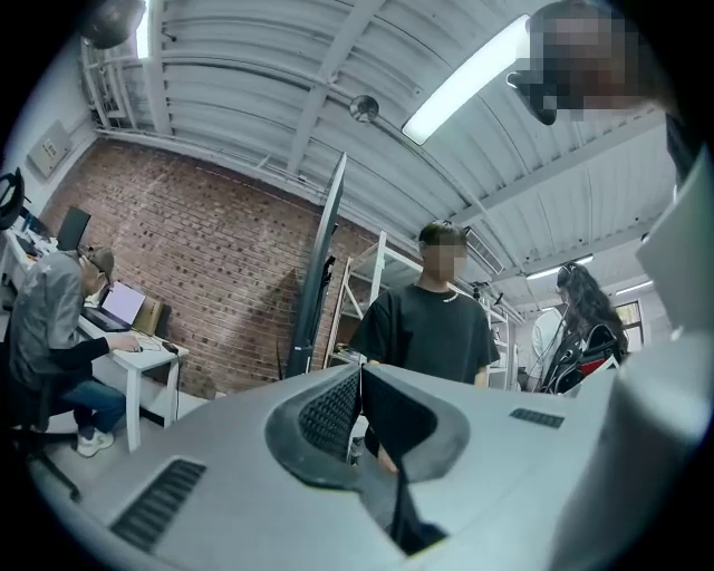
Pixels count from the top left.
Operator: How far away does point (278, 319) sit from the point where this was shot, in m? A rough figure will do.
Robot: About 1.36 m
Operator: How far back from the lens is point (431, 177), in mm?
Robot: About 1571 mm
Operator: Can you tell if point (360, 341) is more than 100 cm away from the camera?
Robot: No
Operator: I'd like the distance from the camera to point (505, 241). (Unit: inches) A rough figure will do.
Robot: About 75 in
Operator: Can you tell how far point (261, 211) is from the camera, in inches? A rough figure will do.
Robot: About 59 in
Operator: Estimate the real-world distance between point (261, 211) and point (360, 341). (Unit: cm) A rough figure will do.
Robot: About 162 cm
